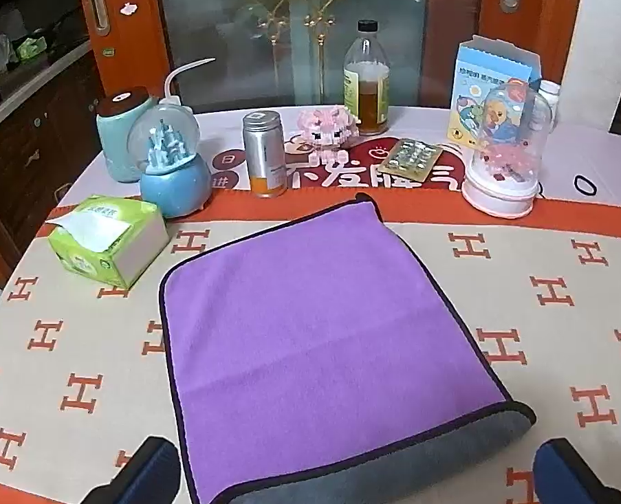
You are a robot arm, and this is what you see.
Operator: Need depth of the domed pink ornament @ (503,159) from the camera.
(a) 101.6 centimeters (b) 11.8 centimeters (c) 49.6 centimeters (d) 24.2 centimeters
Robot: c
Operator: Which object, the blue snow globe @ (173,170) or the green tissue pack @ (108,242), has more distance to the camera?
(a) the green tissue pack (b) the blue snow globe
Robot: b
Operator: In this picture, how far from the camera is point (323,306)?
(a) 43.0 centimeters (b) 91.7 centimeters
Robot: a
Operator: Looking at this photo, what's the depth of the table @ (596,297)?
(a) 15.4 centimeters (b) 41.9 centimeters (c) 25.4 centimeters (d) 69.0 centimeters
Robot: b
Operator: What's the camera depth reading for the silver can @ (263,154)?
(a) 54.0 centimeters (b) 86.8 centimeters
Robot: a
Operator: Which has the larger depth value, point (519,239) or the blister pack @ (412,157)?
(a) point (519,239) (b) the blister pack @ (412,157)
Robot: b
Operator: Which of point (141,378) and point (614,19) is the camera farther from?
(a) point (614,19) (b) point (141,378)
Robot: a
Operator: Guess how far point (368,173) is from the lens.
(a) 28.6 centimeters (b) 13.3 centimeters (c) 61.3 centimeters
Robot: c
